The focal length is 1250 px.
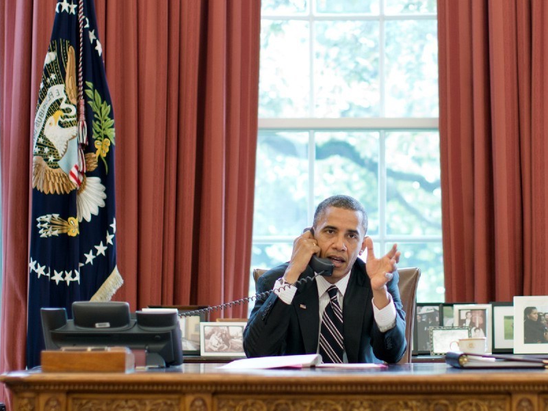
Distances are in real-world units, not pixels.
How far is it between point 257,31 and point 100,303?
2.06m

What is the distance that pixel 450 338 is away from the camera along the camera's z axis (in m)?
4.70

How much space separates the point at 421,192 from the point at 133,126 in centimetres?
131

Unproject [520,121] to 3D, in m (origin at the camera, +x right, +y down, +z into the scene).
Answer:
(1.05, -0.36, 5.23)

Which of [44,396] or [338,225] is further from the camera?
[338,225]

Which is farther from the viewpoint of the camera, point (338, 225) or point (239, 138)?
point (239, 138)

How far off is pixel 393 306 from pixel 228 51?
5.89 feet

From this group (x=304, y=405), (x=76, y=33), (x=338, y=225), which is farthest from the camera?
(x=76, y=33)

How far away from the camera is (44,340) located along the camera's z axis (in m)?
4.16

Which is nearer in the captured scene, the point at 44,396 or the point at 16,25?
the point at 44,396

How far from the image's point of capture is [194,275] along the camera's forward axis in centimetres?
530

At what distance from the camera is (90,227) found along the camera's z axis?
16.3 feet

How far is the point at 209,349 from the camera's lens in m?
4.66

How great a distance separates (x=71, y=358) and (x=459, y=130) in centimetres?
244

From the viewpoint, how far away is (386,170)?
5575 mm

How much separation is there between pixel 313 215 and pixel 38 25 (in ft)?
4.63

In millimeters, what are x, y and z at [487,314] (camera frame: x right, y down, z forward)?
(811, 414, 4711)

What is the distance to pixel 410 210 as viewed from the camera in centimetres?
555

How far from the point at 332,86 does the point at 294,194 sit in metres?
0.52

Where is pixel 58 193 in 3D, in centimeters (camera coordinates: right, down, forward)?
(-84, -5, 494)

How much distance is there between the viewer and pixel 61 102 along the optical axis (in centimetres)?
494

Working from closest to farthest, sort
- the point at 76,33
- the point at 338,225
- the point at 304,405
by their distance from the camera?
the point at 304,405 < the point at 338,225 < the point at 76,33

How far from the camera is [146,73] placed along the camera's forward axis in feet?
17.3
